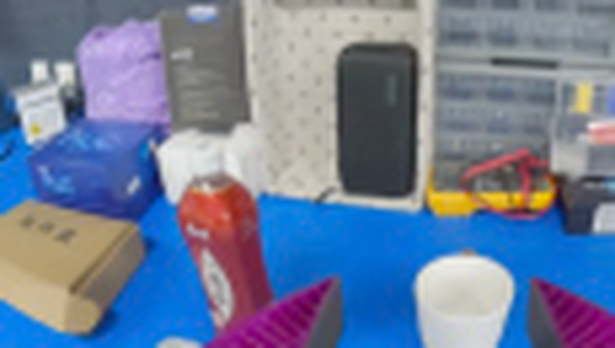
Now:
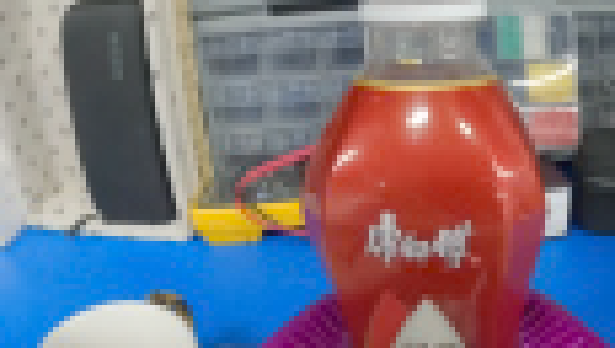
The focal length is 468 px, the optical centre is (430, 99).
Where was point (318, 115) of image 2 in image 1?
[512, 133]
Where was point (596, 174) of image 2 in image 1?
out of view
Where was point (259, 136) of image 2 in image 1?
[469, 142]
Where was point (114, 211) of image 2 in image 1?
[357, 186]
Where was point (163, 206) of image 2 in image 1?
[401, 186]
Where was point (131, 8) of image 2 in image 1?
[407, 59]
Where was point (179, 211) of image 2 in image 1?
[415, 191]
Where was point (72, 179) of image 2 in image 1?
[303, 158]
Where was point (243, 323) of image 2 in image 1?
hidden
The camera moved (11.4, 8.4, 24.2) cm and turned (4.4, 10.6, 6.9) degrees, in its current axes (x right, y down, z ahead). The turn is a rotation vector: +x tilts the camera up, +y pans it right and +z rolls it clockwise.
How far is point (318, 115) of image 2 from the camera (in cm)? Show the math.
In image 1: (512, 133)
Lens distortion: small
Corrected for the turn = (512, 133) rotated by (-4.4, -10.6, -6.9) degrees = (431, 164)
Shift in x = 431 − 318 = 113 px
Pixels from centre = 431 − 430 = 1 px
Depth = (focal length × move right − pixels from centre × move ahead) ÷ shift = (468 × 11.4 − 1 × 24.2) ÷ 113 = (5335.2 − 24.2) ÷ 113 = 5311 ÷ 113 = 47.0 cm
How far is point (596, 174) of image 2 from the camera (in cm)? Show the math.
In image 1: out of view, so can't triangulate
Depth by eye ≈ 36.2 cm
